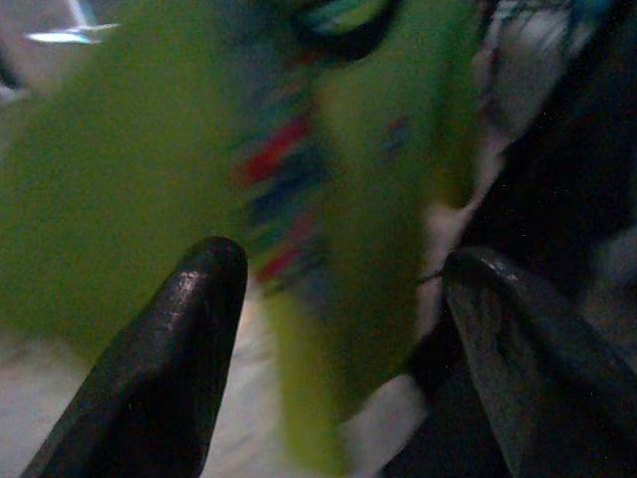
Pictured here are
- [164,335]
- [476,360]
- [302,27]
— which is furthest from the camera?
[302,27]

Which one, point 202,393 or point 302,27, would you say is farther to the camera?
point 302,27

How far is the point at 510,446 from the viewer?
0.242 feet

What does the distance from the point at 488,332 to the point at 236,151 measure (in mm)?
157

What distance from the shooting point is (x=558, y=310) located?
2.67 inches

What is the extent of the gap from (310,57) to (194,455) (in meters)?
0.208

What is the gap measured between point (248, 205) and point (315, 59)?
9.1cm

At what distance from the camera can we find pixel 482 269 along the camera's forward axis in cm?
8.4

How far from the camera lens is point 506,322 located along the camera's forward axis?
0.074m

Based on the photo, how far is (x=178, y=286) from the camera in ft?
0.237

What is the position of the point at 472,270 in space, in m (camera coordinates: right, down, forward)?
(0.033, 0.007, 0.089)

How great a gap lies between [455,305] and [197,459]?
67 millimetres

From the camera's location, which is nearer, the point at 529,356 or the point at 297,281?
the point at 529,356

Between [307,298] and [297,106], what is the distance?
12.6 centimetres

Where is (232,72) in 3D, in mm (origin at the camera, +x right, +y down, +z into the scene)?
(-41, -78, 189)

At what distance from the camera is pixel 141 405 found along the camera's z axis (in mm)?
56

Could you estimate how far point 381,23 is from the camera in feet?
0.875

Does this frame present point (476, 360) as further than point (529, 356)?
Yes

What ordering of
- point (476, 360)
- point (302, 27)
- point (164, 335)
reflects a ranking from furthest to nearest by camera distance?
point (302, 27)
point (476, 360)
point (164, 335)

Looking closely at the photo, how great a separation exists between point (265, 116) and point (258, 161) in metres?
0.024

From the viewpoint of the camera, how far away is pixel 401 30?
11.38 inches

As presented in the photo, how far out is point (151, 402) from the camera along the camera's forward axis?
0.189 feet

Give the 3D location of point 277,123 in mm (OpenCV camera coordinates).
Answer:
(-23, -61, 215)
